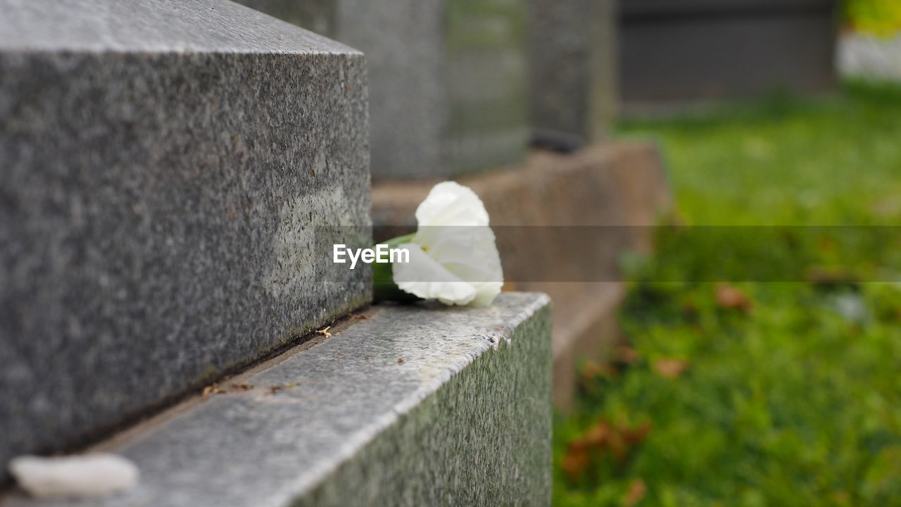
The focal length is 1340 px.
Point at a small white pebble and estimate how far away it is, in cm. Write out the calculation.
Position in the image: (74, 474)
Edges: (10, 472), (137, 474)
Size in pixels = √((137 - 10)² + (474 - 472)²) = 127 px
Actual size ≈ 4.2 cm
Distance from the camera = focal length · actual size / size in pixels = 1340 · 4.2 / 127 = 44.3 cm
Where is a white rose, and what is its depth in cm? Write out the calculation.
Position in the image: (451, 250)
Edges: (450, 182), (453, 304)
Size in pixels = √((453 - 450)² + (304 - 182)²) = 122 px
Actual size ≈ 6.0 cm
Distance from the camera = focal length · actual size / size in pixels = 1340 · 6.0 / 122 = 65.9 cm
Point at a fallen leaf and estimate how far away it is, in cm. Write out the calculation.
Position in the image: (601, 445)
Edges: (560, 464), (650, 423)
Size in pixels = √((650 - 560)² + (464 - 423)²) = 99 px
Actual size ≈ 7.6 cm
Distance from the camera = focal length · actual size / size in pixels = 1340 · 7.6 / 99 = 102.9 cm
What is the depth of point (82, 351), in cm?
46.7
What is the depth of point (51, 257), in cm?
45.7
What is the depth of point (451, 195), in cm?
65.8
